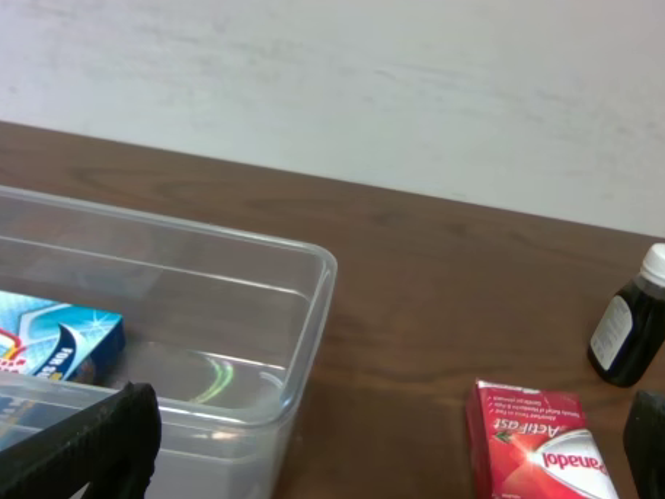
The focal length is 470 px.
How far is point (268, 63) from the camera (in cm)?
54.0
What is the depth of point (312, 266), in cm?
27.1
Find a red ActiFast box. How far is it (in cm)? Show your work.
Pixel: (539, 470)
Edge pixels: (472, 448), (597, 448)
Apparent size = 597 - 472 = 125 px
Real size ≈ 6.9 cm
Depth = focal length × real size / apparent size = 470 × 6.9 / 125 = 25.9 cm
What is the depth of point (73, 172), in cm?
50.4
